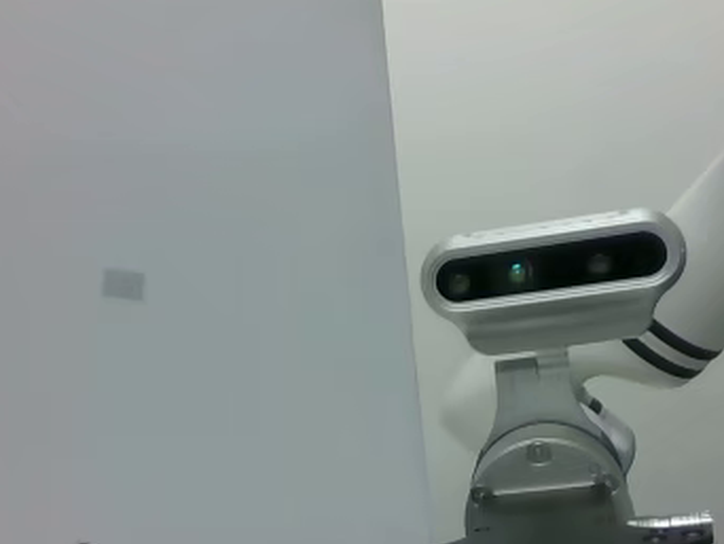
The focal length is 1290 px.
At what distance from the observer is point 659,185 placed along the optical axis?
2002mm

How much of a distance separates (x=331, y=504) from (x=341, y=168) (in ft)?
0.81

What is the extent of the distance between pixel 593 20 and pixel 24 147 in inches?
48.79

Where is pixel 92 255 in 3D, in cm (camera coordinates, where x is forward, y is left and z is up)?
(93.2, 19.6, 1.3)

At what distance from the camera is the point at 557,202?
1992mm

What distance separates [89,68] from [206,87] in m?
0.08

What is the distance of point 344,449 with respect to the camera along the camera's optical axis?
94.4cm

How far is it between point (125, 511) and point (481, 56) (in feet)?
3.94

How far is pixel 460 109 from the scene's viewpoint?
6.478ft

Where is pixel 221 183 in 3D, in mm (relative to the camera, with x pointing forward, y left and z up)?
(938, 102, 65)

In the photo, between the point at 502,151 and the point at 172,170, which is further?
the point at 502,151

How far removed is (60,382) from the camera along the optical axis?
93.2 centimetres

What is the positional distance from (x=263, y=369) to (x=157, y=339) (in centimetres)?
8.1

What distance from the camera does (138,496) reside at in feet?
3.08

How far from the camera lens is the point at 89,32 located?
92.9cm

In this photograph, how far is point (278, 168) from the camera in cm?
94.1

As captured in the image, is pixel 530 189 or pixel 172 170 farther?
pixel 530 189

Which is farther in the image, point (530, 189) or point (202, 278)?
point (530, 189)

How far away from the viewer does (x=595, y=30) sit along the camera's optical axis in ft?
6.50

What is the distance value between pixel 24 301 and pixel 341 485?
0.883 feet

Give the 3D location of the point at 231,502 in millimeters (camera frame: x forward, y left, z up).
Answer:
(940, 96, -171)
